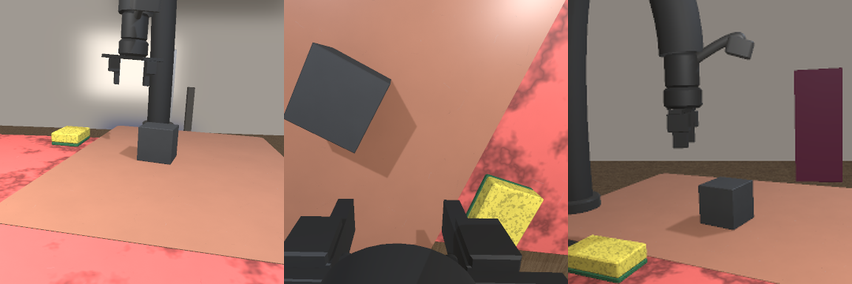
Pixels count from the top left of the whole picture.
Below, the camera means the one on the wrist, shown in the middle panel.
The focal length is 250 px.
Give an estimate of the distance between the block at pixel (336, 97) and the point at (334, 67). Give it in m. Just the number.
0.022

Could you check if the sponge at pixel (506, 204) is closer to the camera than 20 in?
yes

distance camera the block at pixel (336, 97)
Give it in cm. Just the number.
17.7

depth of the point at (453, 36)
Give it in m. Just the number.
0.235

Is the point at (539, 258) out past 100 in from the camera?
no

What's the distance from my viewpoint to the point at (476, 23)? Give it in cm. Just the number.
23.4

